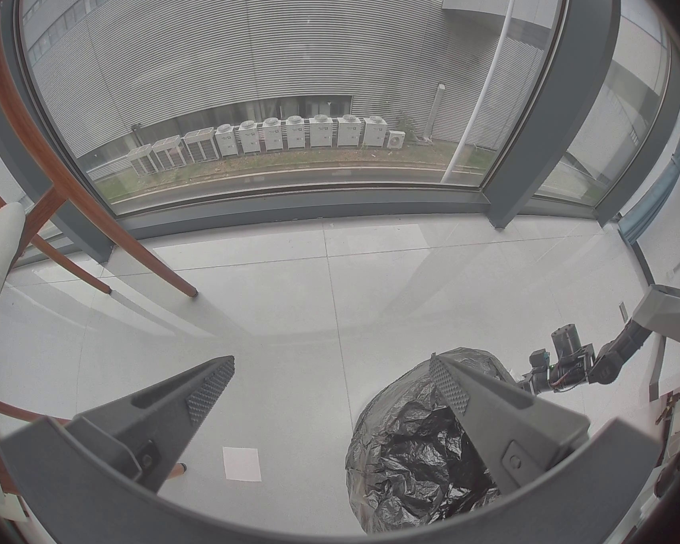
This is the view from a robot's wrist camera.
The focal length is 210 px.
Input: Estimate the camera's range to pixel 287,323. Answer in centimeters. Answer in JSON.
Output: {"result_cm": 45.2}
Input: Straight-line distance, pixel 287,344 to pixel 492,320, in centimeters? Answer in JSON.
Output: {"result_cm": 53.9}
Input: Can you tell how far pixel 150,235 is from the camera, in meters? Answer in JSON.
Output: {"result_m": 0.503}
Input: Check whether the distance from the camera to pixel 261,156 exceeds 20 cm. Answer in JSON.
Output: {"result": true}
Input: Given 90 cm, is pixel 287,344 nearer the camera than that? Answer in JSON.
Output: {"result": true}
